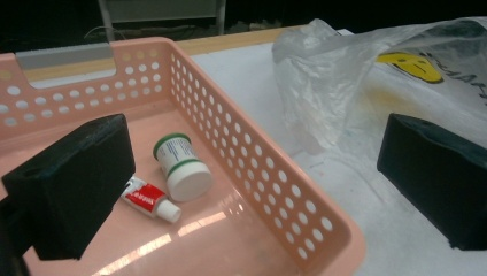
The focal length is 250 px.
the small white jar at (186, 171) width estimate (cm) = 3.3
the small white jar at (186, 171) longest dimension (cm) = 6.4
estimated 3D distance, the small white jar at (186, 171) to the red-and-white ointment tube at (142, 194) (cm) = 4.4
